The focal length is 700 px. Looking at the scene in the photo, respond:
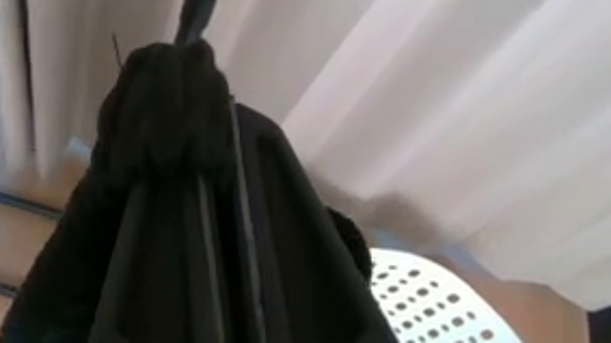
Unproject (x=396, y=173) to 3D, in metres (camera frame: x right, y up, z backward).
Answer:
(0.138, -0.003, -1.170)

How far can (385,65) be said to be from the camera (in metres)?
1.003

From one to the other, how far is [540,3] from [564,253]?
692mm

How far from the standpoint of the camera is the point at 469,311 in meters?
1.120

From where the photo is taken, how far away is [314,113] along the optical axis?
3.506ft

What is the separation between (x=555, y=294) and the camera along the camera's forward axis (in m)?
1.568

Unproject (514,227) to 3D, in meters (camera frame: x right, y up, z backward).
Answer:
(0.359, -0.098, -1.337)

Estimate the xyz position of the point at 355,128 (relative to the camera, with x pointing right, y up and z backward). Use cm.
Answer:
(7.3, 6.7, -112.9)

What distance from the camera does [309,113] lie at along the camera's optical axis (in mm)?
1062

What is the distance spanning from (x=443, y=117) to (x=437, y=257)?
55.8cm

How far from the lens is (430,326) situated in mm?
1186

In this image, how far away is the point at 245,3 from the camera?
3.127 feet

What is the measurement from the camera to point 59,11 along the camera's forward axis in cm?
93.3

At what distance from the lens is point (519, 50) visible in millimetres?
892

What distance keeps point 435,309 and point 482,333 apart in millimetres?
75
